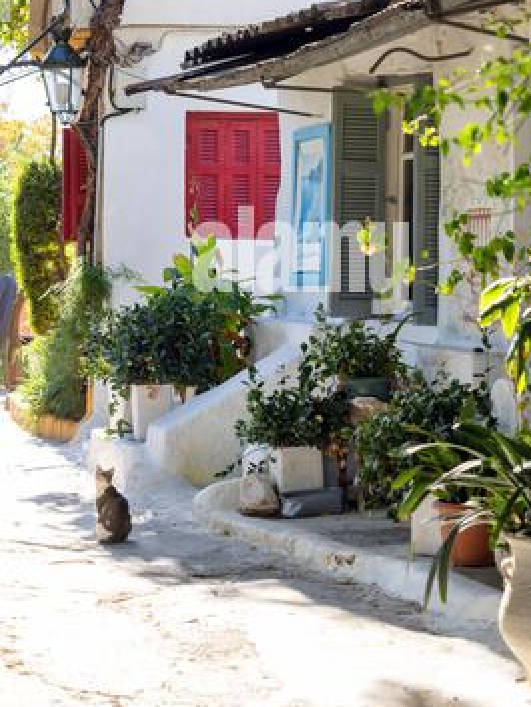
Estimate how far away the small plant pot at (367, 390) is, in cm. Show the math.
Edge pixels: (344, 386), (390, 389)
True size ≈ 30.6 cm
Size in pixels = sqrt((390 - 344)^2 + (389 - 386)^2) = 46 px
Focal length ≈ 1780 px
Distance = focal length * true size / size in pixels = 1780 * 30.6 / 46 = 1184.1 cm
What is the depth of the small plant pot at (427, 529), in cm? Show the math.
Edge pixels: (428, 495), (428, 556)
True size ≈ 33.1 cm
Size in pixels = 556 - 495 = 61 px
Distance = focal length * true size / size in pixels = 1780 * 33.1 / 61 = 965.9 cm
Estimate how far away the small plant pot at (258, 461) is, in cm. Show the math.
Edge pixels: (256, 443), (256, 473)
True size ≈ 20.2 cm
Size in pixels = 473 - 443 = 30 px
Distance = focal length * true size / size in pixels = 1780 * 20.2 / 30 = 1198.5 cm
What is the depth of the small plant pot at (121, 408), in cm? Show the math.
Edge pixels: (119, 389), (120, 435)
True size ≈ 38.4 cm
Size in pixels = sqrt((120 - 119)^2 + (435 - 389)^2) = 46 px
Distance = focal length * true size / size in pixels = 1780 * 38.4 / 46 = 1485.9 cm
